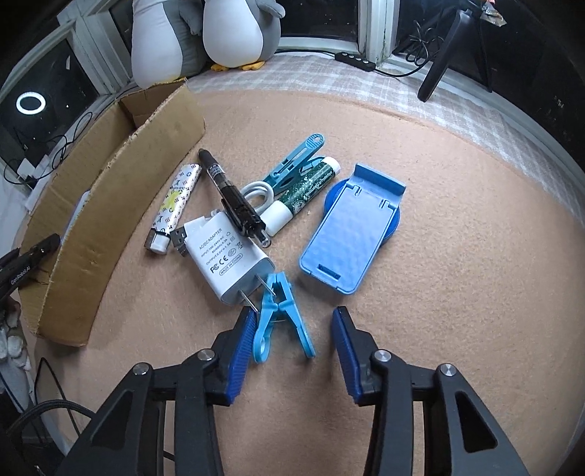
1. From where this photo was taken, how far away is the surface at (x=339, y=228)?
The surface at (x=339, y=228) appears at a camera distance of 0.128 m.
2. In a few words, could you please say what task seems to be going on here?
Picking up small items from a pile
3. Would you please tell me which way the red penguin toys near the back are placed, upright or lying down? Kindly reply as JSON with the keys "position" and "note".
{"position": "upright", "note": "The penguin toys are grey and white, not red."}
4. Give me the depth of the surface at (x=248, y=109).
The estimated depth of the surface at (x=248, y=109) from the camera is 0.211 m.
5. Quick one: depth of the clip located at (x=279, y=315)?
The distance from the camera to the clip located at (x=279, y=315) is 0.125 m.
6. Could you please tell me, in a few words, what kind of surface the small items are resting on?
A plain brown tabletop covering
